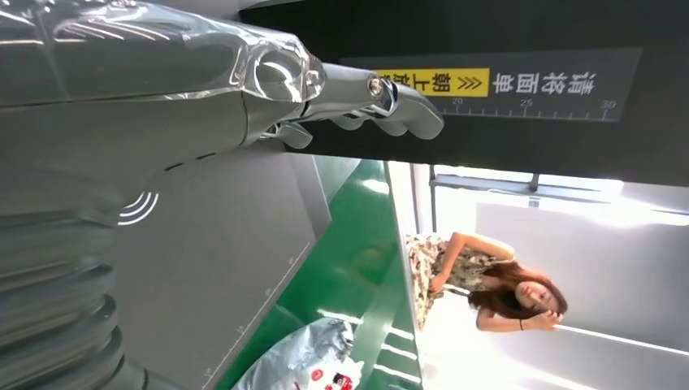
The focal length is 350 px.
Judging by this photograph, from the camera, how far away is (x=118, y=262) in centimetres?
23.4
